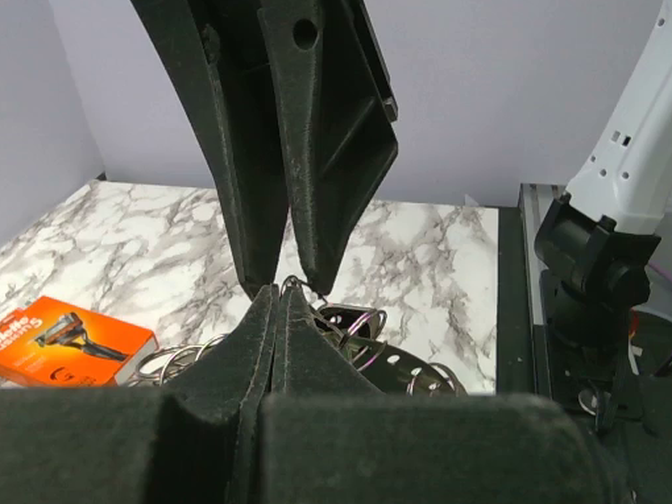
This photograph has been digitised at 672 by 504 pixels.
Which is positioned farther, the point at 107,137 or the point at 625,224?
the point at 107,137

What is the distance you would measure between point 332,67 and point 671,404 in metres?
0.453

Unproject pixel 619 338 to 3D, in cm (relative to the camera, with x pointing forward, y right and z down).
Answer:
(50.2, 26.7, 8.1)

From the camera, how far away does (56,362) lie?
0.516 metres

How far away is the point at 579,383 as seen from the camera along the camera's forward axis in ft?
1.587

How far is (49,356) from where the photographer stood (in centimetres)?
52.2

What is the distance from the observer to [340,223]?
0.175 m

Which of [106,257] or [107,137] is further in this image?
[107,137]

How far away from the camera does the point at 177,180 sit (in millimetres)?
929

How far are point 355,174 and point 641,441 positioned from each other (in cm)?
38.8

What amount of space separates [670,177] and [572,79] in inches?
12.70

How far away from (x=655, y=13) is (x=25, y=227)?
0.925 m

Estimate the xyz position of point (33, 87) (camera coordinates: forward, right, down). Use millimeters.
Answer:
(774, -478, -259)

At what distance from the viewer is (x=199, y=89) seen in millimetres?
171

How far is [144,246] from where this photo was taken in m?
0.726

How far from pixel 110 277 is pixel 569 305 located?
547mm

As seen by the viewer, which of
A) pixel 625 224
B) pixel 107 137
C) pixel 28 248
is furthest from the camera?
pixel 107 137

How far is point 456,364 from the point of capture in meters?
0.517

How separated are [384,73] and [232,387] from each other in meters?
0.162

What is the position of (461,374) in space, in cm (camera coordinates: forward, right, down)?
(50.8, 12.0, 11.7)

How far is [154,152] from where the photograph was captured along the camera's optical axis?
0.904m

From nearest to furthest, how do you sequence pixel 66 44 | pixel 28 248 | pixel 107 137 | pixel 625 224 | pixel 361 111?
1. pixel 361 111
2. pixel 625 224
3. pixel 28 248
4. pixel 66 44
5. pixel 107 137
